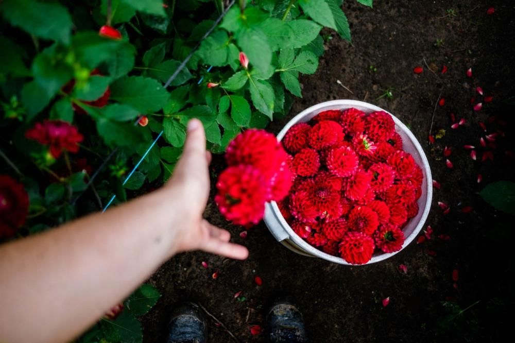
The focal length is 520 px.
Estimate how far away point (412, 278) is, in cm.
123.3
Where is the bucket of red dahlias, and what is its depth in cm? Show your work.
Pixel: (350, 185)
Opposite edges: (338, 262), (364, 103)
Size in pixels = √((364 − 338)² + (262 − 103)²) = 161 px
Actual size ≈ 28.5 cm
Depth = focal length × actual size ÷ size in pixels = 520 × 28.5 ÷ 161 = 92.0 cm
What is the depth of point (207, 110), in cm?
83.2
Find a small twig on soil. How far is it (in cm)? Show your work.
Pixel: (435, 110)
Opposite edges: (428, 135), (442, 85)
Size in pixels = √((442 − 428)² + (135 − 85)²) = 52 px
Actual size ≈ 12.7 cm
Depth = focal length × actual size ÷ size in pixels = 520 × 12.7 ÷ 52 = 127.0 cm
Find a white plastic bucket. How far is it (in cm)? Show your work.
Pixel: (408, 146)
Opposite edges: (278, 240), (415, 138)
Size in pixels = √((415 − 278)² + (240 − 138)²) = 171 px
Actual size ≈ 31.9 cm
Depth = focal length × actual size ÷ size in pixels = 520 × 31.9 ÷ 171 = 97.0 cm
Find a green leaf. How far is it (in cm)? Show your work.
Pixel: (139, 93)
Opposite edges: (110, 87), (167, 99)
Size in pixels = √((167 − 110)² + (99 − 87)²) = 58 px
Actual size ≈ 7.4 cm
Depth = focal length × actual size ÷ size in pixels = 520 × 7.4 ÷ 58 = 66.3 cm
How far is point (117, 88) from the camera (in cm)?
65.8
